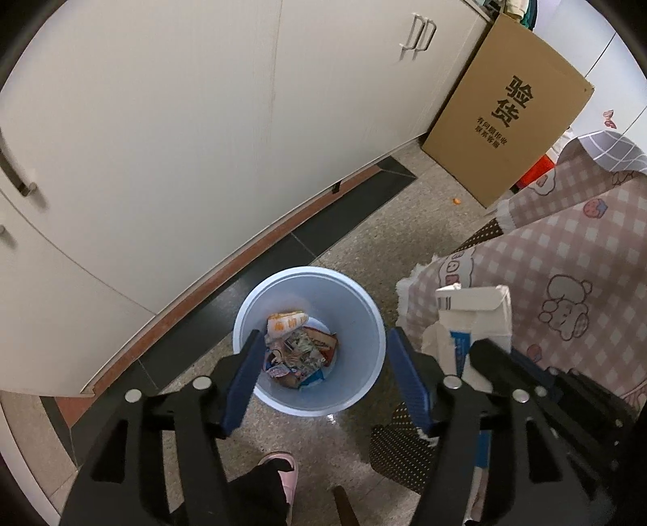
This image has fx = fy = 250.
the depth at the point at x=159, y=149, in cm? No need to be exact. roughly 23 centimeters
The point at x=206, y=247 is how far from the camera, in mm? roughly 489 millimeters
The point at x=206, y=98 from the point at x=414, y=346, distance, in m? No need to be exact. roughly 0.51 meters
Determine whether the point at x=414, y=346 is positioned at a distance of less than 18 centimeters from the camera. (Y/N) N
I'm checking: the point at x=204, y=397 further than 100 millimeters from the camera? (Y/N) N
